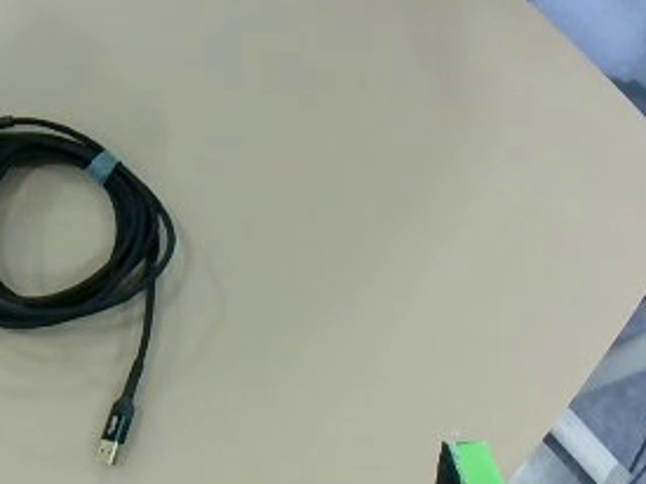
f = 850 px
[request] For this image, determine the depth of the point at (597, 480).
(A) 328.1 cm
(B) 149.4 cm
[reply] (B)
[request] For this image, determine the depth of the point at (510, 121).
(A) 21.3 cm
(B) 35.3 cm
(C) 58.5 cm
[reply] (C)
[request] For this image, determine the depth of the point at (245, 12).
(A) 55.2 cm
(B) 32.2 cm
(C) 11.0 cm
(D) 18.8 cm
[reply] (A)
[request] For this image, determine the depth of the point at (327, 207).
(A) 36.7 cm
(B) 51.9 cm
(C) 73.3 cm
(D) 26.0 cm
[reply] (B)
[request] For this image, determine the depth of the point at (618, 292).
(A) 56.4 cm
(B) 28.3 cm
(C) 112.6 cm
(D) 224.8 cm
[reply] (A)
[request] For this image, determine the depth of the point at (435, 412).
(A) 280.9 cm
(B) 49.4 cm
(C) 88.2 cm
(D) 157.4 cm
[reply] (B)
